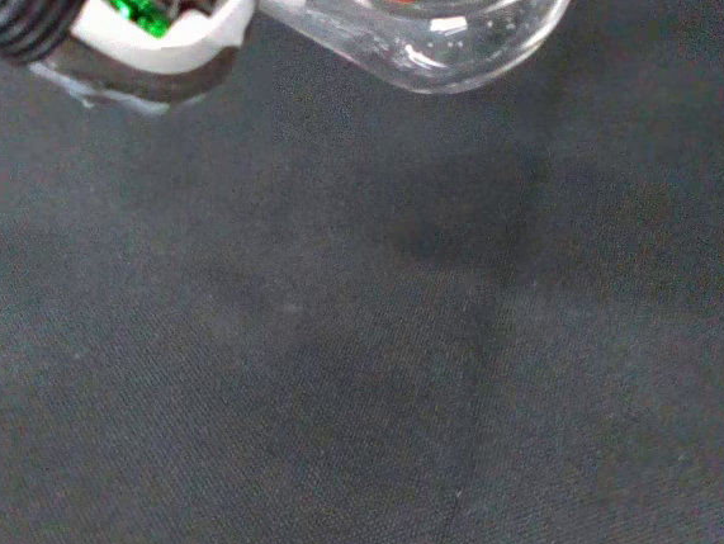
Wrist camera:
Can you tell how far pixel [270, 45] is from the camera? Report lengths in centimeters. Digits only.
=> 22.6
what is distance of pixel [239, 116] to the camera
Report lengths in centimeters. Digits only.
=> 20.7
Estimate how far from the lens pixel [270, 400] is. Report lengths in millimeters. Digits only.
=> 150
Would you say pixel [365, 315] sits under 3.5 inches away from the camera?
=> No
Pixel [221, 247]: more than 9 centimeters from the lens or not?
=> Yes
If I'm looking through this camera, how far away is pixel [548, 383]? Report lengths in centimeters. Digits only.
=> 15.0
